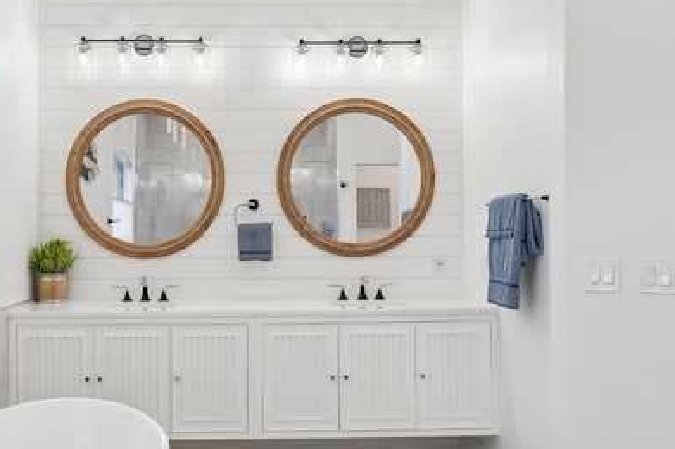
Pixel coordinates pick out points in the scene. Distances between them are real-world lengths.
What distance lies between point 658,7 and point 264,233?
2.20 m

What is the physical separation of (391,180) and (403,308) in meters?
0.90

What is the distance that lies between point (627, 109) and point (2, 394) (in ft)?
10.4

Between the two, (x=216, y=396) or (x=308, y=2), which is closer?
(x=216, y=396)

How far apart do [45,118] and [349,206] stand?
1952mm

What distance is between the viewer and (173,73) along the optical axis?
12.4 feet

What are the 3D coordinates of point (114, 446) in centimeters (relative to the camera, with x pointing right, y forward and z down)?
(-81, 215, 81)

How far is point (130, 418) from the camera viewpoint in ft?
7.19

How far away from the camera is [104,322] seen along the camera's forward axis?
3137mm

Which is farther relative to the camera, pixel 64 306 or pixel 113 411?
pixel 64 306

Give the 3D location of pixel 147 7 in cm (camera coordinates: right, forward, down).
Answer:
(-117, 374, -134)

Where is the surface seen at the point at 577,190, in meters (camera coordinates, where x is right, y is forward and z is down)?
(0.95, 2.66, -0.13)

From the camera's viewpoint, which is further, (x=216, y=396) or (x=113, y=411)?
(x=216, y=396)

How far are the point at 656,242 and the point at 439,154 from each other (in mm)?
1645

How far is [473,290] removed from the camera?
383 centimetres

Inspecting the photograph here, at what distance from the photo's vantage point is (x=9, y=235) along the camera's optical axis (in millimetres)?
3130

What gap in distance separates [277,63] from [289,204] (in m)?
0.89

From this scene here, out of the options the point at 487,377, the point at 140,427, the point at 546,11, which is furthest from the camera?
the point at 487,377

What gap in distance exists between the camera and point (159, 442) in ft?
6.46

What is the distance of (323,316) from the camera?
10.9 feet

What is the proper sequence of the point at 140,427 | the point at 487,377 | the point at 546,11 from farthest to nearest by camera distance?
the point at 487,377 > the point at 546,11 > the point at 140,427

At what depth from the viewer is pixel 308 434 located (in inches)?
130

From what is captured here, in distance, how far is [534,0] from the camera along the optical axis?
3065mm
